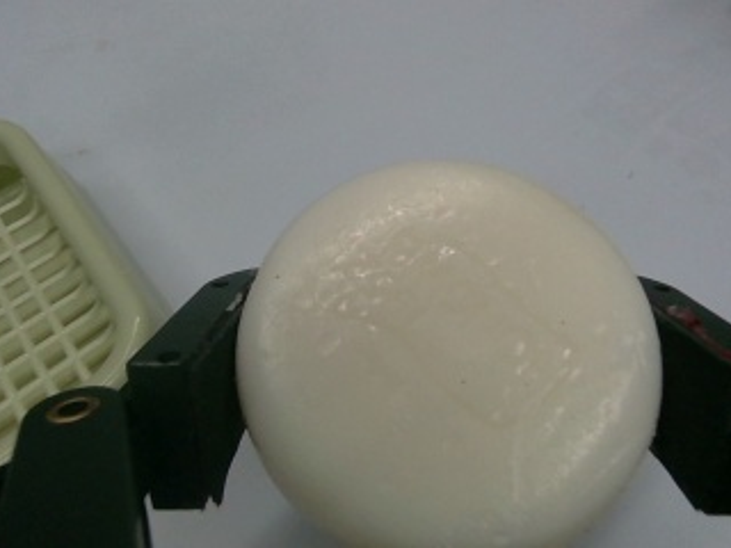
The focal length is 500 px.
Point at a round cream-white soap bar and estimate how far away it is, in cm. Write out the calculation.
Pixel: (448, 352)
Edges: (238, 355), (659, 355)
Span in the image = 659 - 238 = 421 px
True span ≈ 6.0 cm
Depth = focal length · true span / span in the image = 500 · 6.0 / 421 = 7.1 cm
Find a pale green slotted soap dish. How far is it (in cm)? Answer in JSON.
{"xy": [28, 313], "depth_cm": 14.7}
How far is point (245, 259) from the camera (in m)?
0.171
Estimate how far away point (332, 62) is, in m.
0.221
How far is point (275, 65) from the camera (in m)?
0.222
